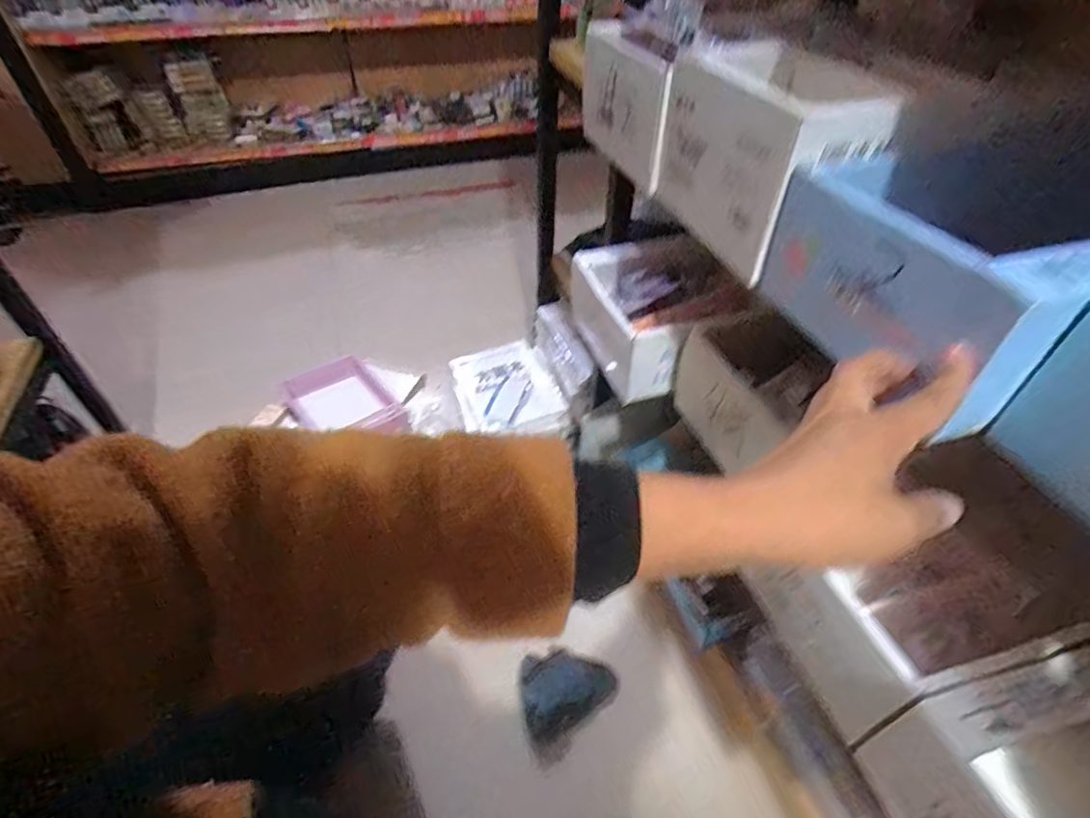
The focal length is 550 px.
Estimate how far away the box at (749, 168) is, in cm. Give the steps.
Edge pixels: (862, 69), (700, 241)
Real size ≈ 19.4 cm
Size in pixels = √((862 − 700)² + (241 − 69)²) = 236 px
Distance from the camera = focal length × real size / size in pixels = 550 × 19.4 / 236 = 45.2 cm
